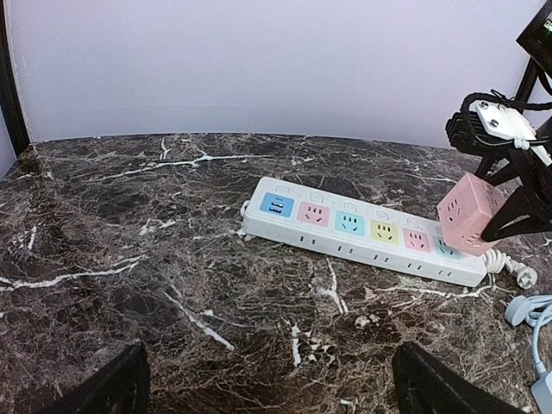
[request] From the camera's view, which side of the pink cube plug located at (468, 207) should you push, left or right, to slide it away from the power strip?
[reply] left
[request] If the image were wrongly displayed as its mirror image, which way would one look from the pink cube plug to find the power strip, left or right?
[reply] right
